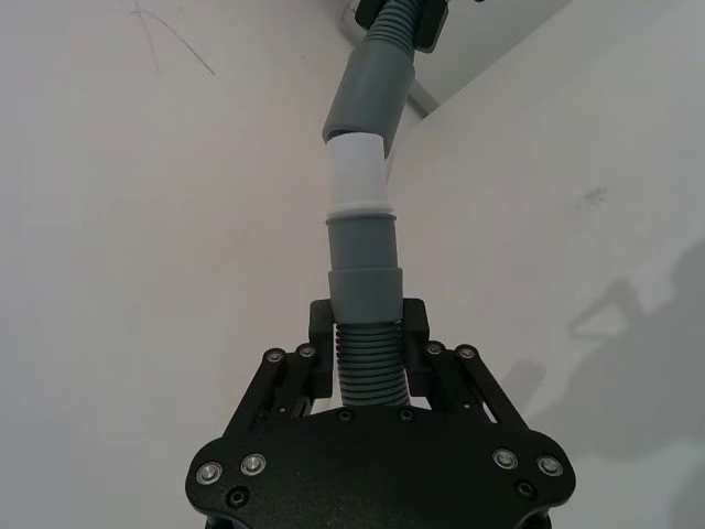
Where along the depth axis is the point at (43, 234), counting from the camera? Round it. ~34 cm.
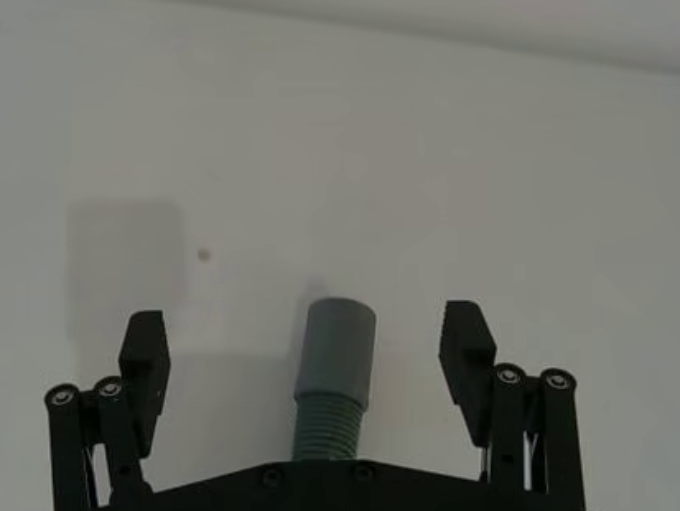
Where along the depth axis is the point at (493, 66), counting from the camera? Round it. ~36 cm.
